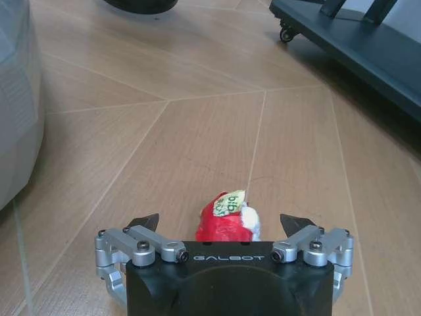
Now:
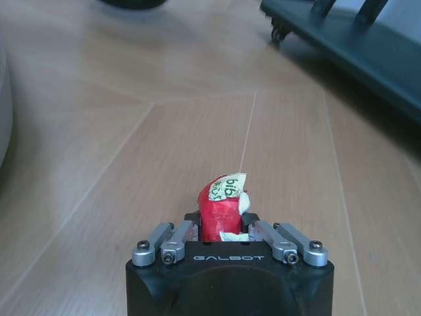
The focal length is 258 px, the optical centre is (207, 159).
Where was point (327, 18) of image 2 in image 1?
[335, 20]
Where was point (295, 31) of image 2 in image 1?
[303, 32]
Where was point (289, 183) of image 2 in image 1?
[298, 178]
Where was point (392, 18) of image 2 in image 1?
[399, 20]
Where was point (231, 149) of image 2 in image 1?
[243, 145]
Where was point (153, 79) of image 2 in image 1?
[168, 77]
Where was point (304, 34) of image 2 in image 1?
[312, 35]
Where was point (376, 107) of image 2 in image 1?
[381, 108]
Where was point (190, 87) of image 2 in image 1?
[203, 85]
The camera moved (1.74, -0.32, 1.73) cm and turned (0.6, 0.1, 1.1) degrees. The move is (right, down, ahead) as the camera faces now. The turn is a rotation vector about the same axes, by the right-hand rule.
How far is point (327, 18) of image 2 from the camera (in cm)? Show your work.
Same point in image 1: (335, 20)
Lens distortion: small
With the camera's turn undone = (335, 20) rotated by (-0.6, -0.1, -1.1) degrees = (331, 21)
Disparity in x = 331 - 327 = 4 px, too small to triangulate
Depth by eye ≈ 63.8 cm
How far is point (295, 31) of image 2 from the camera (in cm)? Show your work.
Same point in image 1: (303, 32)
Lens distortion: small
With the camera's turn undone = (303, 32) rotated by (-0.6, -0.1, -1.1) degrees = (300, 34)
Disparity in x = 300 - 295 = 5 px, too small to triangulate
Depth by eye ≈ 56.9 cm
